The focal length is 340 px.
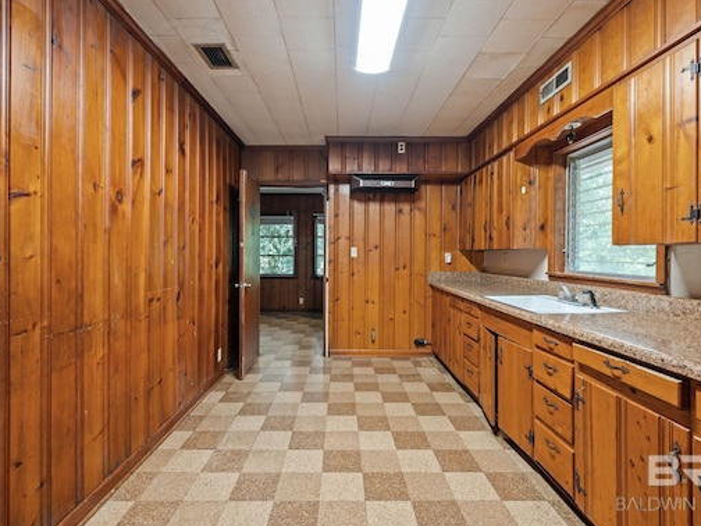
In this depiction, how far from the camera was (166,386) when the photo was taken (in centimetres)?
235

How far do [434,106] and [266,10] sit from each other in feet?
5.77

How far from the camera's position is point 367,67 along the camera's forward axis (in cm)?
232

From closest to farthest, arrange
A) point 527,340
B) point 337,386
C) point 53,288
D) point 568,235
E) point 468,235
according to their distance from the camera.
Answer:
1. point 53,288
2. point 527,340
3. point 568,235
4. point 337,386
5. point 468,235

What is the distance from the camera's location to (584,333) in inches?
60.2

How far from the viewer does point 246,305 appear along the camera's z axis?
11.6 feet

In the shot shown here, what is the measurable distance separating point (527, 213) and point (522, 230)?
145 millimetres

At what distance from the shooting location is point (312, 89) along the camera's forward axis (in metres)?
2.71

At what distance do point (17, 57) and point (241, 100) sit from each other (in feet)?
6.03

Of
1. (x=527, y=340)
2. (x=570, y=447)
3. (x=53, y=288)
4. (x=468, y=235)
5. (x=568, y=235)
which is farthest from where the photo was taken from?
(x=468, y=235)

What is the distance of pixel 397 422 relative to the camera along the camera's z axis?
2.62 meters

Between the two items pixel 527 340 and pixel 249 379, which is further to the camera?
pixel 249 379

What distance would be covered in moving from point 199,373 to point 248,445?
93 cm

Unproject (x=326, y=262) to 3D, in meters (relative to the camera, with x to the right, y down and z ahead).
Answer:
(-0.31, -0.02, 4.14)

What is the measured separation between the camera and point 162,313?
2263mm

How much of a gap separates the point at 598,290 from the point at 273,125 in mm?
3184

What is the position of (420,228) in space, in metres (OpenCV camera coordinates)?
(0.86, -0.43, 4.23)

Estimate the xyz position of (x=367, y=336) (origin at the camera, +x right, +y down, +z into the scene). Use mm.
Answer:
(206, 892, 4236)

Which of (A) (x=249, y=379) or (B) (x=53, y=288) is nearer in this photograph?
(B) (x=53, y=288)

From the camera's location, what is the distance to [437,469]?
2.06 meters

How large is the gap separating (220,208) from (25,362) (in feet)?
7.60

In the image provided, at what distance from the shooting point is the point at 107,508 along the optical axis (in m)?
1.70

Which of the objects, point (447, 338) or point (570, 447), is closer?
point (570, 447)
